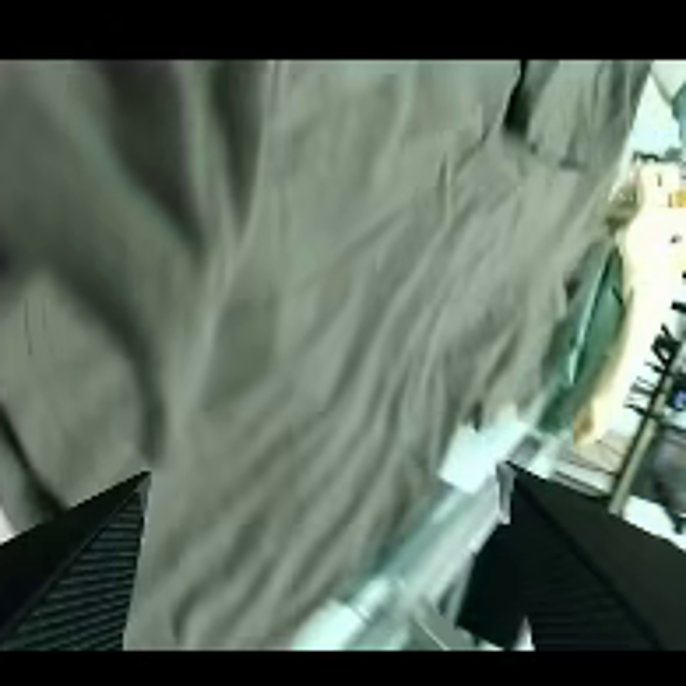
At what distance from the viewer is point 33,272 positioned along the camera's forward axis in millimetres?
230

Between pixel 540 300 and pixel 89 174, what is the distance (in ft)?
1.93

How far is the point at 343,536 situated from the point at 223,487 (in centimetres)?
17.2

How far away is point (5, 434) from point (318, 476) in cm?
22.3

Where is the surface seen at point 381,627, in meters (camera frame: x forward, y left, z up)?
(0.704, -0.033, -0.241)

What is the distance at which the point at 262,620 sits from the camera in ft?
1.47

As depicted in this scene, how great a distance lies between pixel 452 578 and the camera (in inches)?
31.72

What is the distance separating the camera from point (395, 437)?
53.5 centimetres

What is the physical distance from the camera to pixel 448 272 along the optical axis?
0.52m

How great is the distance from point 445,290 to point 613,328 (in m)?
0.51

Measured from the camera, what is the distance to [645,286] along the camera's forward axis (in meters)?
0.94

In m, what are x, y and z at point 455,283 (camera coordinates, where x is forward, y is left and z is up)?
(0.535, -0.071, 0.038)

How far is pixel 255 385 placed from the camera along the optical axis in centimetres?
35.3

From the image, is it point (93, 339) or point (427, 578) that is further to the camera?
point (427, 578)

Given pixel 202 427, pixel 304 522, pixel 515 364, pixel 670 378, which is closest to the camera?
pixel 202 427

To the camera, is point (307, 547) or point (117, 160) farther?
point (307, 547)

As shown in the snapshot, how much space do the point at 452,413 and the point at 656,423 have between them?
2515 millimetres

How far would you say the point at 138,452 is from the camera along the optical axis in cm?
29.9

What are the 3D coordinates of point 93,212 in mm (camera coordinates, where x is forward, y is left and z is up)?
(237, 70, 37)

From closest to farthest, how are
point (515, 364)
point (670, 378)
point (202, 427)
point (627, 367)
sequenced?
1. point (202, 427)
2. point (515, 364)
3. point (627, 367)
4. point (670, 378)

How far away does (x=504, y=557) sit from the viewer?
841 millimetres

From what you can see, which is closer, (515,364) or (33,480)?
(33,480)

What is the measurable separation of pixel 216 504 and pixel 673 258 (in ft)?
2.50
